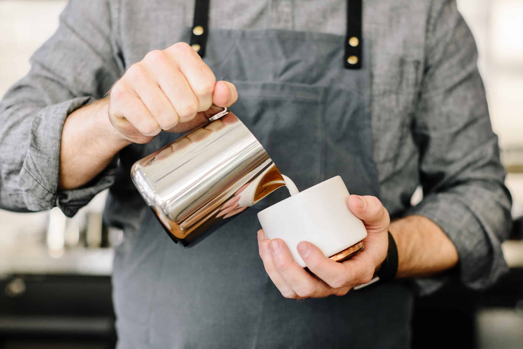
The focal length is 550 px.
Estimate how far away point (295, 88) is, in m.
0.635
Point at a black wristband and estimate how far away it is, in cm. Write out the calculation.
Pixel: (389, 262)
Edges: (385, 281), (391, 234)
Apparent span = √((391 − 385)² + (281 − 234)²) = 47 px
Physical span ≈ 5.0 cm
Depth = focal length × physical span ÷ apparent span = 550 × 5.0 ÷ 47 = 58.5 cm
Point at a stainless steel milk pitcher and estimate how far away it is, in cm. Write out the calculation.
Pixel: (206, 177)
Edges: (148, 204), (264, 150)
Apparent span = √((264 − 148)² + (204 − 150)²) = 128 px
Physical span ≈ 10.9 cm
Depth = focal length × physical span ÷ apparent span = 550 × 10.9 ÷ 128 = 46.8 cm
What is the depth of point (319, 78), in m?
0.644
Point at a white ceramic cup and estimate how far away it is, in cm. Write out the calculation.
Pixel: (314, 219)
Edges: (260, 222), (360, 219)
Apparent span = √((360 − 260)² + (222 − 219)²) = 100 px
Physical span ≈ 8.5 cm
Depth = focal length × physical span ÷ apparent span = 550 × 8.5 ÷ 100 = 46.8 cm
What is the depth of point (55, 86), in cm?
62.2
